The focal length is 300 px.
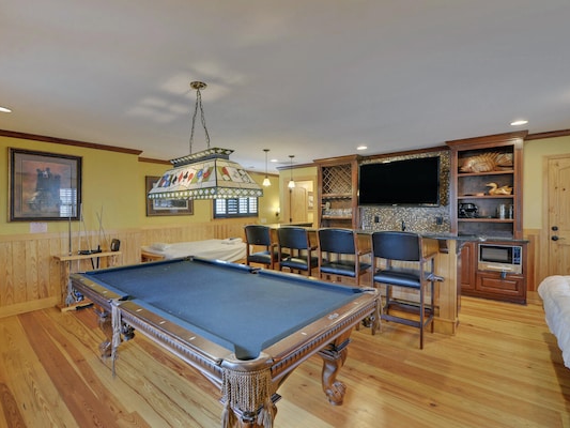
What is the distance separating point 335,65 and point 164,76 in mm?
1256

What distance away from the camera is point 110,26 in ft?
5.09

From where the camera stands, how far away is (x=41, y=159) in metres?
3.88

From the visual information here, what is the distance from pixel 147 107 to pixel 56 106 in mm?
846

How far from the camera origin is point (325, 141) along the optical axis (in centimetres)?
448

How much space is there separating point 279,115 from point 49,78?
77.7 inches

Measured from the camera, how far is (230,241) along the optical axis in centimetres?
591

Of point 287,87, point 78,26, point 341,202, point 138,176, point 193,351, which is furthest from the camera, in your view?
point 341,202

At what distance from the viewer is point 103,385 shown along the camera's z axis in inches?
85.9

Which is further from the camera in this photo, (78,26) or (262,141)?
(262,141)

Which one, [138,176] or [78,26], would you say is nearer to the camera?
[78,26]

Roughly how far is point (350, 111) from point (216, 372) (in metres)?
2.74

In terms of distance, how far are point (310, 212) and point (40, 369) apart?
6949 millimetres

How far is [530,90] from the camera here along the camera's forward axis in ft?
8.57

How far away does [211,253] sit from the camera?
511cm

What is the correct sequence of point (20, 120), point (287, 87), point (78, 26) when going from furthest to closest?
point (20, 120), point (287, 87), point (78, 26)

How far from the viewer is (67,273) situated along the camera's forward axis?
4.03 metres

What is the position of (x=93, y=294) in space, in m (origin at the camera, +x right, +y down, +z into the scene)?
(-1.35, 0.57, 2.01)

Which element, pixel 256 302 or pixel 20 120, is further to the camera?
pixel 20 120

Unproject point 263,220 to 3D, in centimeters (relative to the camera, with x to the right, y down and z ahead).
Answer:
(-63, 20, 837)

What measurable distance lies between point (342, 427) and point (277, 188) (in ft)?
24.3

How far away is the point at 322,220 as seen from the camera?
6.35m

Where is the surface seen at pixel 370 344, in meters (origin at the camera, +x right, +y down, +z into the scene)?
(0.84, 1.29, 2.96)
